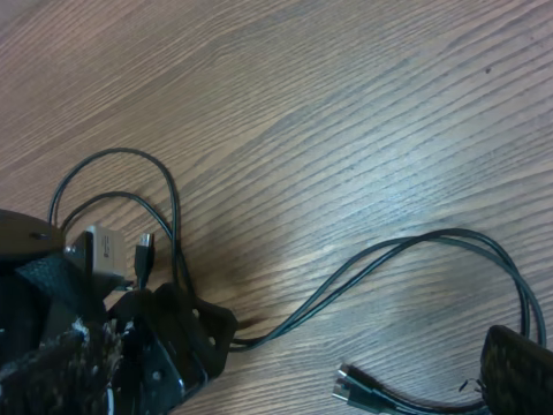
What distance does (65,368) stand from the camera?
0.078 metres

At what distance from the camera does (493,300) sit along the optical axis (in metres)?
0.267

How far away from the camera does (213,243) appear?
0.348m

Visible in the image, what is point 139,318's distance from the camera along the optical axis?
21.5cm

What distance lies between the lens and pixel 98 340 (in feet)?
0.294

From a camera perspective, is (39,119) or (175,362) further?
(39,119)

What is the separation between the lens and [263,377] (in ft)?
1.059

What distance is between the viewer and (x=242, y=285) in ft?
1.100

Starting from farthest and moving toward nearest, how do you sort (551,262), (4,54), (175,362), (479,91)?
1. (4,54)
2. (479,91)
3. (551,262)
4. (175,362)

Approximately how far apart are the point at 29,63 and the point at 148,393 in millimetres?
412

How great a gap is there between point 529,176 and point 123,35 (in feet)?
1.332

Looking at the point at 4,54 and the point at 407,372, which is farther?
the point at 4,54

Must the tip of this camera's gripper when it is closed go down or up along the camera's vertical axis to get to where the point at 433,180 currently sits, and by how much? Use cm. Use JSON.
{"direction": "up", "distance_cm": 5.6}

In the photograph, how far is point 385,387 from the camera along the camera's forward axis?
289mm

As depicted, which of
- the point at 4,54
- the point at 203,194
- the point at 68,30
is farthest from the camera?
the point at 4,54

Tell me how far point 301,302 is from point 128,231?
18.8cm

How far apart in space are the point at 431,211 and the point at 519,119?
95mm

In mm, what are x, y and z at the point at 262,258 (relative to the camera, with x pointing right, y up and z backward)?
(-12, -45, -331)

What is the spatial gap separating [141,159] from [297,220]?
0.174 metres

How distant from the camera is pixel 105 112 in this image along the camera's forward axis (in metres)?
0.401

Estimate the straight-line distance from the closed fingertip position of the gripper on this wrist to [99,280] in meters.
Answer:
0.184

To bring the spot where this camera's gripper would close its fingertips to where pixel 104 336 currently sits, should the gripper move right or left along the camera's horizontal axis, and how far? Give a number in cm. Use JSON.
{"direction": "left", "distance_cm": 4.8}

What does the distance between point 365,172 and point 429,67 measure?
99 millimetres

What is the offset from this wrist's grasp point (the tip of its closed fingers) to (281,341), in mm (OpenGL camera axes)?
(-1, -80, -225)

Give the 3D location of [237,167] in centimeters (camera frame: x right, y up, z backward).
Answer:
(-3.5, 3.6, -34.5)

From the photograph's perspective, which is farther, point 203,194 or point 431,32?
point 203,194

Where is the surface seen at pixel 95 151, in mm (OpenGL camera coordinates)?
(-188, 58, -402)
